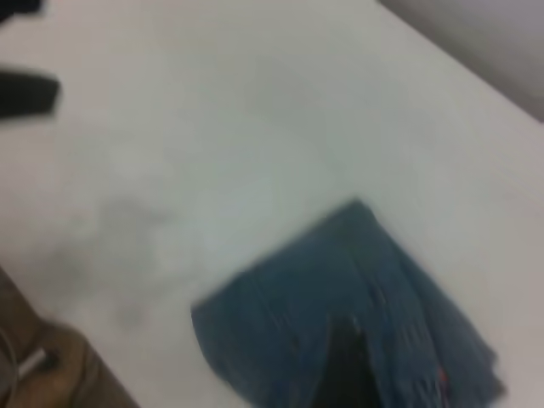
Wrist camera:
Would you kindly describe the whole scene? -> A dark blue piece of fabric, apparently folded, lies on a smooth, whitish surface in the lower part of the slightly blurry view. Black gripper parts reach in from the left edge, and something brown with a small pale piece on it is in the bottom left corner. A greyish area lies beyond the edge of the surface at the top right.
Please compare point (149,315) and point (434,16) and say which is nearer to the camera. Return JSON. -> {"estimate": "point (149,315)"}
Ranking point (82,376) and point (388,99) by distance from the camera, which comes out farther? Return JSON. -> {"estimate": "point (388,99)"}
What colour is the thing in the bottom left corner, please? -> It is mostly brown.
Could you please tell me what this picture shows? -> The picture shows a dark blue piece of fabric lying on a pale, whitish surface, with black gripper parts at the left edge.
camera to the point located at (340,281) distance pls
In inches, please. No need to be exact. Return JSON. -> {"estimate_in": 22}
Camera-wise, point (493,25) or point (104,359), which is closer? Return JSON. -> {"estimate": "point (104,359)"}
